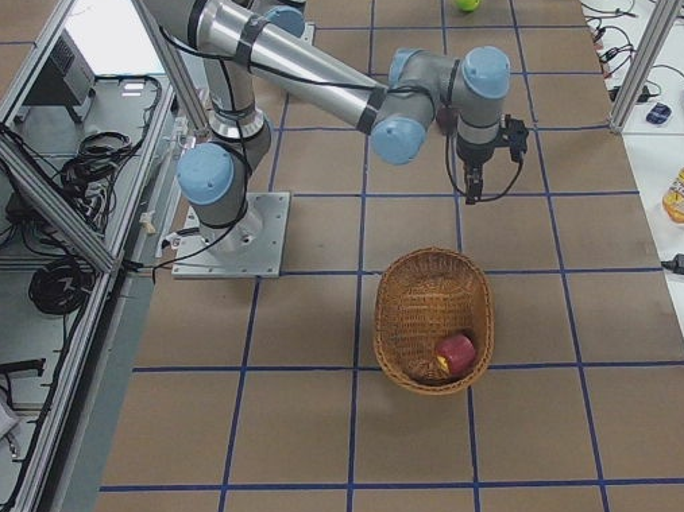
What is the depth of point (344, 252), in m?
1.21
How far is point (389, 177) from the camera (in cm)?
133.2
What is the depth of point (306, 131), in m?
1.41
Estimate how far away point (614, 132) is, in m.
1.40
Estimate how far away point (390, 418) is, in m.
1.01
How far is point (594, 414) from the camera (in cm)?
100.8
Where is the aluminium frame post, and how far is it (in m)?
(640, 80), 1.255 m
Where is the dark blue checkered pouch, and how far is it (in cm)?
(659, 113), 152.1 cm
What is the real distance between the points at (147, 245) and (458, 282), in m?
1.67
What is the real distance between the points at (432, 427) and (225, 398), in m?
0.43
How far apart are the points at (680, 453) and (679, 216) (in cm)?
65.8
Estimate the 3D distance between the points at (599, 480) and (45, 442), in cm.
171.4
